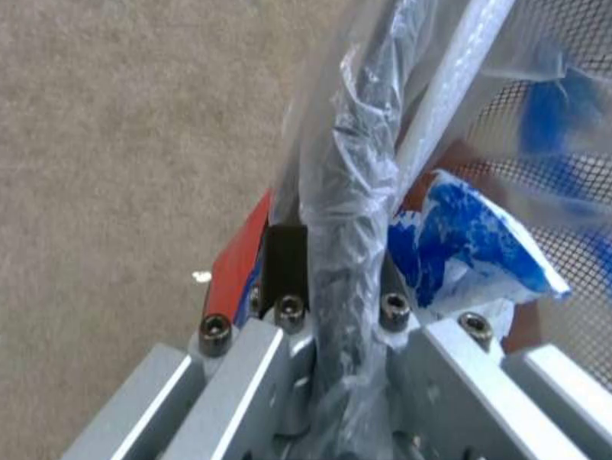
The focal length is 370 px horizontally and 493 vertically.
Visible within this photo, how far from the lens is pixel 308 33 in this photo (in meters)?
0.714

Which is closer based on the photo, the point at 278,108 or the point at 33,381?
the point at 33,381

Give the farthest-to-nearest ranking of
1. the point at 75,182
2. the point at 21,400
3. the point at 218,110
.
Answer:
the point at 218,110, the point at 75,182, the point at 21,400

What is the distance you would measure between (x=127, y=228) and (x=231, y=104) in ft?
0.732

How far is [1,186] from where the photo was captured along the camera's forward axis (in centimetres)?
40.6

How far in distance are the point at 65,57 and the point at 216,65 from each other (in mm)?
216

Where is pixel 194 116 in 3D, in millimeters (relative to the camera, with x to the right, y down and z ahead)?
(-166, -128, 545)

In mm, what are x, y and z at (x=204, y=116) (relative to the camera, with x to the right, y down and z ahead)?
(-154, -129, 552)

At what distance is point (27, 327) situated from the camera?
374mm

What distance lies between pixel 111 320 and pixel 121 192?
0.126 metres

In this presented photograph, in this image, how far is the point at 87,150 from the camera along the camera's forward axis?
0.461m

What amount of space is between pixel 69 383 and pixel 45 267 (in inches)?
4.00

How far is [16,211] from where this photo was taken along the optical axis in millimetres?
404

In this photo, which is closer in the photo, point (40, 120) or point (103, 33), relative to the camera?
point (40, 120)

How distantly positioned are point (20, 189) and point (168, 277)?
0.612ft

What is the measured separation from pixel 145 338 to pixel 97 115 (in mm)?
240

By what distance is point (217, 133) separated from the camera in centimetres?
55.2

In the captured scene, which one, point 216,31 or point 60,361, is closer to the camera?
point 60,361

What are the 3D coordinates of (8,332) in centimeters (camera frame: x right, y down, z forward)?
(-30.8, 8.0, 36.5)

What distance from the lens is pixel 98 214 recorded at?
442 mm

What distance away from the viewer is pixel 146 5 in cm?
57.8

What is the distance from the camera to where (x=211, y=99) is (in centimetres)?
56.9

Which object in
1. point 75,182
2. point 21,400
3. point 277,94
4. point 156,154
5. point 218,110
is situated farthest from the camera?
point 277,94
